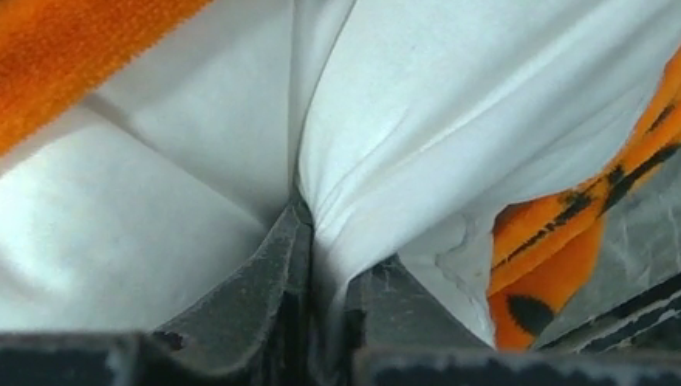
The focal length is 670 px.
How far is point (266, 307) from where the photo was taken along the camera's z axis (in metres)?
0.090

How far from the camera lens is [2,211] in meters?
0.129

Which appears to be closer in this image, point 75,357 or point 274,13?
point 75,357

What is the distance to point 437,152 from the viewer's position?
0.121 m

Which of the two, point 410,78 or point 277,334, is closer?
point 277,334

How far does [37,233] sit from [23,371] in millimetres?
103

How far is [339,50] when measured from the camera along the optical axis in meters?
0.130

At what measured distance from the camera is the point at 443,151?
12.2 centimetres

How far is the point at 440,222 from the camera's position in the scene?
12.1 centimetres

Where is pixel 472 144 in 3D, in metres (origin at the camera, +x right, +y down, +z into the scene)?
(0.024, -0.009, 0.122)

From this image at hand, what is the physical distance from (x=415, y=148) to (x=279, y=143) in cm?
3.2

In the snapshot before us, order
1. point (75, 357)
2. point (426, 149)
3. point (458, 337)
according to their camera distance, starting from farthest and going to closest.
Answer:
point (426, 149)
point (458, 337)
point (75, 357)

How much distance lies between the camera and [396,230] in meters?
0.115

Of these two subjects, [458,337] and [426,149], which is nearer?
[458,337]

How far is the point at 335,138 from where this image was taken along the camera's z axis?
0.126m

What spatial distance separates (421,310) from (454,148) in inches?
1.63

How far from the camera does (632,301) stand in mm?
338

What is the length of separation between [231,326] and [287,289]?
0.015 meters

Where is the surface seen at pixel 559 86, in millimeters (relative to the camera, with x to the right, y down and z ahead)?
(43, -21, 127)

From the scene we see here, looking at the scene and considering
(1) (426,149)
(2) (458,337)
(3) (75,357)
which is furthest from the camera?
(1) (426,149)

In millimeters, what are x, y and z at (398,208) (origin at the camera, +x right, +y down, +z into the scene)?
(10, 3, 117)

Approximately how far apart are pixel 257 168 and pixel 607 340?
10.47 inches
